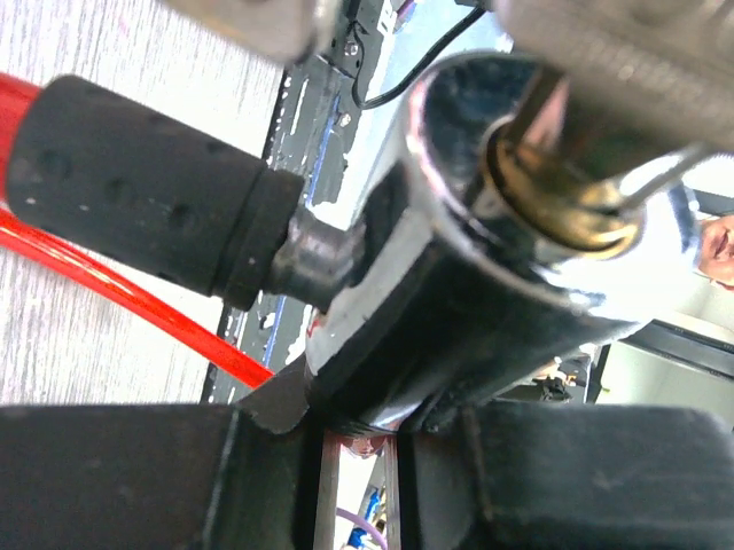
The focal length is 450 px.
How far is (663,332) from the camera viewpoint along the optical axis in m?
3.611

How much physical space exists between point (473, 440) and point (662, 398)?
469.2 centimetres

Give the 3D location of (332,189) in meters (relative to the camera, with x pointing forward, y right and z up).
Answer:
(0.390, -0.031, 0.076)

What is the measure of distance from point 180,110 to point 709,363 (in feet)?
14.215

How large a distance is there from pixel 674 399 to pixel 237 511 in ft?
14.960

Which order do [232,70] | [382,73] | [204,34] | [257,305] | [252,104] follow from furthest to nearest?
[382,73] > [257,305] > [252,104] > [232,70] > [204,34]

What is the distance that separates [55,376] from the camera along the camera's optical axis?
0.711 feet

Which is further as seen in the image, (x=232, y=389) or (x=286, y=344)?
(x=286, y=344)

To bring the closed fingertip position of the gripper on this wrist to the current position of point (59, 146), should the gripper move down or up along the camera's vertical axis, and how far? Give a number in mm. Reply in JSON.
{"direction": "up", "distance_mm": 34}

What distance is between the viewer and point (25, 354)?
20.0cm

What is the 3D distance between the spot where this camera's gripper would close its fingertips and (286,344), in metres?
0.277

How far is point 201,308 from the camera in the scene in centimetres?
29.6

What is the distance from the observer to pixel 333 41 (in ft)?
1.038

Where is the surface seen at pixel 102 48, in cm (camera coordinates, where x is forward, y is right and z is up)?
(18.5, -11.0, 9.5)

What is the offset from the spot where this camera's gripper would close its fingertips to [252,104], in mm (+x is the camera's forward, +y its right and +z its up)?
(125, -68, 123)

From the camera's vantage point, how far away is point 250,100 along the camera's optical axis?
0.271 m

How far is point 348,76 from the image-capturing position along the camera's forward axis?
1.154ft

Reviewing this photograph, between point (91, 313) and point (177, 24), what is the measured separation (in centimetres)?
14.6

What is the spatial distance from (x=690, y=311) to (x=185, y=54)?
454.9 centimetres

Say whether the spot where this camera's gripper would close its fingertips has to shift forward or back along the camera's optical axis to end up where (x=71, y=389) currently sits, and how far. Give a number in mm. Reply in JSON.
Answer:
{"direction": "forward", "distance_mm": 78}

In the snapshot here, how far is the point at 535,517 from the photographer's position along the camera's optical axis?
0.030m

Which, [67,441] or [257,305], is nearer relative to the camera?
[67,441]

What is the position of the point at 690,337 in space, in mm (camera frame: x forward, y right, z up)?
(3572, 2599, -485)

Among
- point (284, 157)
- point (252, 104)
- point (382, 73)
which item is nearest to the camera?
point (252, 104)

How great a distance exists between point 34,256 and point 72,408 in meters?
0.187

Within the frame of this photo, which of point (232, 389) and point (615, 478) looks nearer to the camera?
point (615, 478)

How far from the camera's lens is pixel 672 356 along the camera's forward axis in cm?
362.6
